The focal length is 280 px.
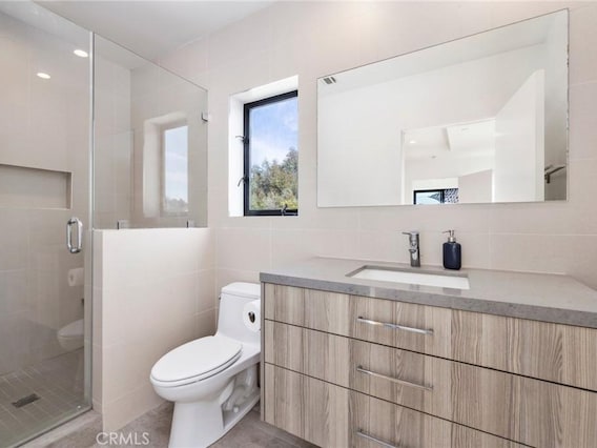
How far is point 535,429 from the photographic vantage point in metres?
0.80

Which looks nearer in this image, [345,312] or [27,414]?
[345,312]

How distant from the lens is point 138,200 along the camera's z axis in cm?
192

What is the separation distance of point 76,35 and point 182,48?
0.81 meters

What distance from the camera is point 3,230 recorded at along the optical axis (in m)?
1.60

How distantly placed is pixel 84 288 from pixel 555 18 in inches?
104

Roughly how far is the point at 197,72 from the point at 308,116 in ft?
3.78

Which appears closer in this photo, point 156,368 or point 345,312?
point 345,312

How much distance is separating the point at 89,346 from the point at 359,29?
2317 mm

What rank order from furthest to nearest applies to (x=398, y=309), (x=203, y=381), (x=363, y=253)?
(x=363, y=253) > (x=203, y=381) > (x=398, y=309)

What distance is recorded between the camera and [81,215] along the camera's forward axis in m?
1.66

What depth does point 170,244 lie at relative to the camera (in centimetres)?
184

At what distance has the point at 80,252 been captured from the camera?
164cm

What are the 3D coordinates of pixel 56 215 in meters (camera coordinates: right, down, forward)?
(-1.48, -0.05, 1.70)

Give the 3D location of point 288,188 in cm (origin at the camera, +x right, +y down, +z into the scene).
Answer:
(-7, -24, 194)

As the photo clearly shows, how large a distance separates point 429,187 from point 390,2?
1.01m

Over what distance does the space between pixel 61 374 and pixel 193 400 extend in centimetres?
94

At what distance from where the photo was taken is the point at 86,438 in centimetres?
142

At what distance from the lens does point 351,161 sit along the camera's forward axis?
167 cm

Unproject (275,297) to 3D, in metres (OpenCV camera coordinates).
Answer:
(-0.10, 0.32, 1.23)

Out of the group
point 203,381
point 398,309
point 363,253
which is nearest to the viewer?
point 398,309

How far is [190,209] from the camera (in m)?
2.10
